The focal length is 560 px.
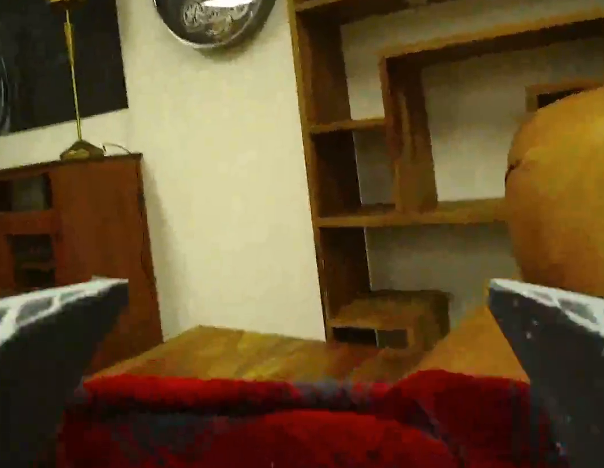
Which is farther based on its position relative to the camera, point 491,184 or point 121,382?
point 491,184

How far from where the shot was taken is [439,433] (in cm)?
24.2

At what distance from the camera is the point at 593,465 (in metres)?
0.085

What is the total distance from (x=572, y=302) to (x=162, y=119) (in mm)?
2375

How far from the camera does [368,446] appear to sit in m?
0.237

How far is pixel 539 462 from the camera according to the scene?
20.5cm

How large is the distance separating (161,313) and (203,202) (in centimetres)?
58.9

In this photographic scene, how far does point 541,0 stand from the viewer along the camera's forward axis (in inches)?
57.49

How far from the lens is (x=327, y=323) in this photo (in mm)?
1728

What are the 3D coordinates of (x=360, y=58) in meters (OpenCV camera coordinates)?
(0.202, -0.576, 1.798)

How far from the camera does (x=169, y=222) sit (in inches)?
94.64

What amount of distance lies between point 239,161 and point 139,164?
547mm

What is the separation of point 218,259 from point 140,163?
0.569 metres

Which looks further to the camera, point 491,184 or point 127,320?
point 127,320

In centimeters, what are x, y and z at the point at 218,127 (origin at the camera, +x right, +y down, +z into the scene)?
(-33.1, -40.8, 217.0)

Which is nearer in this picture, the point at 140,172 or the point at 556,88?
the point at 556,88

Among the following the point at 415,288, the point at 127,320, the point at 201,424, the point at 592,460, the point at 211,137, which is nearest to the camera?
the point at 592,460

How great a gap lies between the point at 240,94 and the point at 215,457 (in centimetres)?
195.9

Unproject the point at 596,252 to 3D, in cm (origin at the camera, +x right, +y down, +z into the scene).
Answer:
(32.0, 2.6, 58.9)

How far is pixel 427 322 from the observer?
1675 millimetres

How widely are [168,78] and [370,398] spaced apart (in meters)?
2.211

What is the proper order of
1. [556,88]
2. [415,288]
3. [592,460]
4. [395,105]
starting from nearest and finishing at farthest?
[592,460] → [556,88] → [395,105] → [415,288]

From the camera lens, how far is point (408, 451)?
0.768ft
